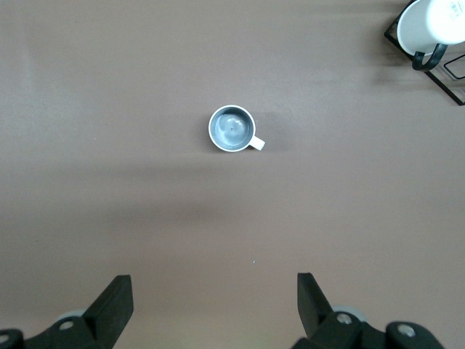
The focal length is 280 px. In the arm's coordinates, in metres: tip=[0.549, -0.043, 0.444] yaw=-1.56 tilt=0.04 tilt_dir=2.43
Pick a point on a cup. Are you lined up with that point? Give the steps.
Cup: at (231, 126)
Going straight down, the gripper lands at: (232, 173)
Gap right in the image ≈ -0.002 m
Gap up in the image ≈ 0.097 m
Image right, in the arm's axes = (cos(yaw), sin(yaw)) = (cos(-1.56), sin(-1.56)) = (0.011, -1.000)
Image up, in the arm's axes = (-sin(yaw), cos(yaw)) = (1.000, 0.011)
Move = gap right × image right + gap up × image up = -0.002 × (0.011, -1.000) + 0.097 × (1.000, 0.011) = (0.097, 0.003) m
Target = tip + move = (0.549, -0.043) + (0.097, 0.003) = (0.646, -0.040) m
Length of the move = √(0.097² + 0.003²) = 0.097 m
Lined up (within 0.02 m)? 0.097 ≥ 0.02, so no
